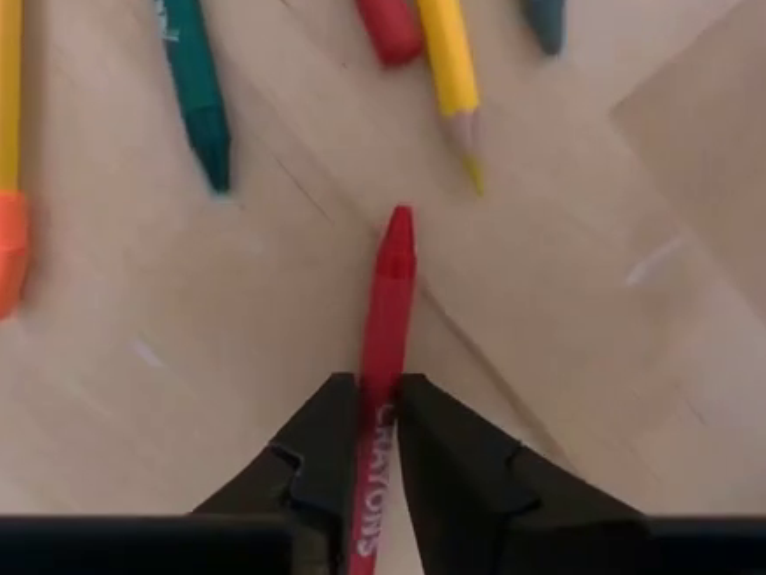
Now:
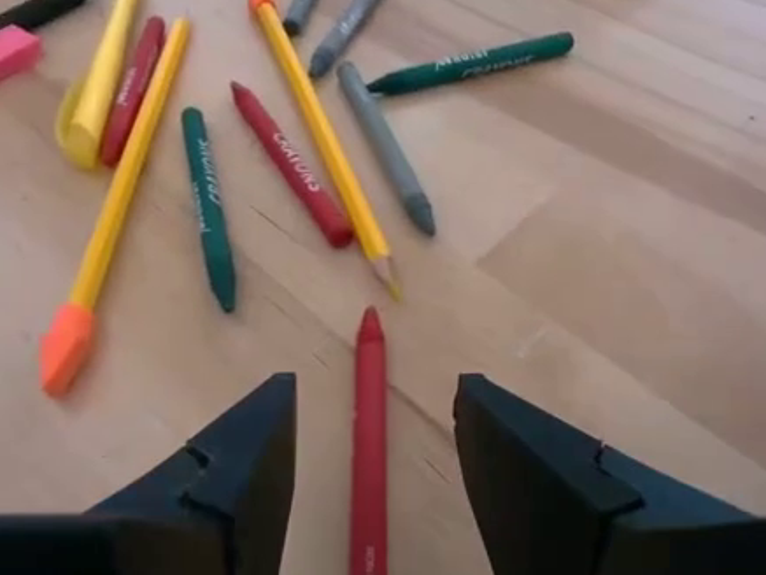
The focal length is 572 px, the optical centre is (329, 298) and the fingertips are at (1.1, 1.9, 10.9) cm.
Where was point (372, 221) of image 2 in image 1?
[461, 43]
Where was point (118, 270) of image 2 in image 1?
[39, 110]
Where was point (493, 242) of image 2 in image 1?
[650, 70]
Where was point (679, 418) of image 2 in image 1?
out of view
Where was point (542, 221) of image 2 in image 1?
[737, 33]
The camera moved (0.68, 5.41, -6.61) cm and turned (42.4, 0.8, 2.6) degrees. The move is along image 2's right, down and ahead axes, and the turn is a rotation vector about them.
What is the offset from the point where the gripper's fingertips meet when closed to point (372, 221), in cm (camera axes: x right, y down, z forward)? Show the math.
In image 1: (461, 43)
Lens distortion: small
Without the rotation = (461, 43) rotated by (-42.4, -0.8, -2.6) degrees = (446, 482)
Disparity in y = 482 - 221 = 261 px
Pixels from centre = 482 - 298 = 184 px
Depth = (focal length × move down - pixels from centre × move ahead) / disparity = (572 × 5.41 - 184 × (-6.61)) / 261 = (3094.52 - (-1216.24)) / 261 = 4310.76 / 261 = 16.5 cm
Right of the camera = (x - centre x) × depth / focal length = (372 - 329) × 16.5 / 572 = 1.2 cm
Down from the camera = (y - centre y) × depth / focal length = (221 - 298) × 16.5 / 572 = -2.2 cm
From the fingertips = (right, down, depth) - fingertips = (1.2, -2.2, 16.5) - (1.1, 1.9, 10.9) = (0.1, -4.1, 5.6) cm
Would closing now pinch that exact spot? no
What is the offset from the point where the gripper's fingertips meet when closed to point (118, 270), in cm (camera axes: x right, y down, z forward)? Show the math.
In image 1: (39, 110)
Lens distortion: small
Without the rotation = (39, 110) rotated by (-42.4, -0.8, -2.6) degrees = (15, 571)
Disparity in y = 571 - 270 = 301 px
Pixels from centre = 571 - 298 = 273 px
Depth = (focal length × move down - pixels from centre × move ahead) / disparity = (572 × 5.41 - 273 × (-6.61)) / 301 = (3094.52 - (-1804.53)) / 301 = 4899.05 / 301 = 16.3 cm
Right of the camera = (x - centre x) × depth / focal length = (118 - 329) × 16.3 / 572 = -6.0 cm
Down from the camera = (y - centre y) × depth / focal length = (270 - 298) × 16.3 / 572 = -0.8 cm
From the fingertips = (right, down, depth) - fingertips = (-6.0, -0.8, 16.3) - (1.1, 1.9, 10.9) = (-7.1, -2.7, 5.4) cm
Would closing now pinch that exact spot? no
